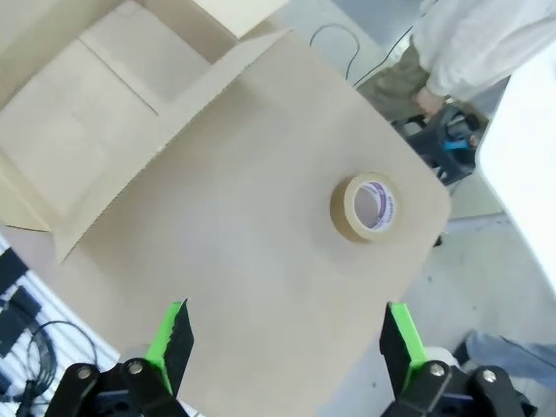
In camera coordinates, the spot at column 375, row 364 has a depth of 61.5in.
Comparing the spot at column 553, row 99 and the spot at column 438, row 328, the more distant object is the spot at column 438, row 328.
Of the spot at column 526, row 194 and the spot at column 235, row 103, the more distant from the viewpoint is the spot at column 526, row 194.
The camera depth at the spot at column 254, row 283 is 20.9in.
